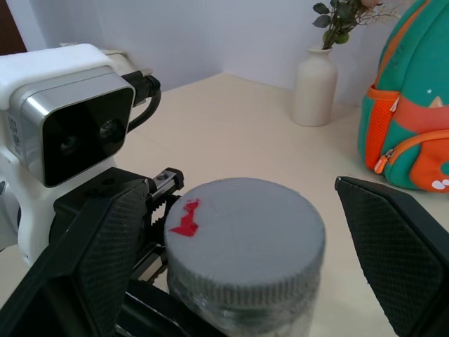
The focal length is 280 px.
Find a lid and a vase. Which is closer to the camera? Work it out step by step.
Lid: at (245, 239), depth ≈ 7.6 cm
Vase: at (316, 88), depth ≈ 49.6 cm
Depths: 7.6 < 49.6
Answer: lid
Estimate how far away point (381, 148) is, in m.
0.363
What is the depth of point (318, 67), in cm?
48.4
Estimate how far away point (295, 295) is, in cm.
6.8
